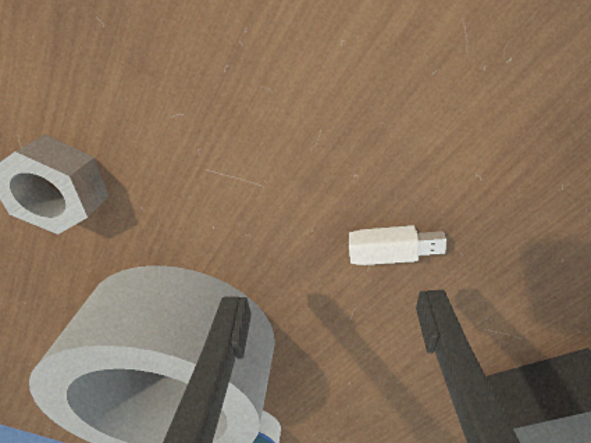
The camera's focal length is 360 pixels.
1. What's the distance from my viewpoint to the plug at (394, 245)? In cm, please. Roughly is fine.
15 cm
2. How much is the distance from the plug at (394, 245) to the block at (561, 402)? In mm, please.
138 mm
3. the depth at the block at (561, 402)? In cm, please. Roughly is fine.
18 cm
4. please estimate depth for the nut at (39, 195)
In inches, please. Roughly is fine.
6 in
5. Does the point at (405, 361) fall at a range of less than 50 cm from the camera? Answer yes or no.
yes
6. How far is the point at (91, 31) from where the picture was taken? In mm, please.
130 mm
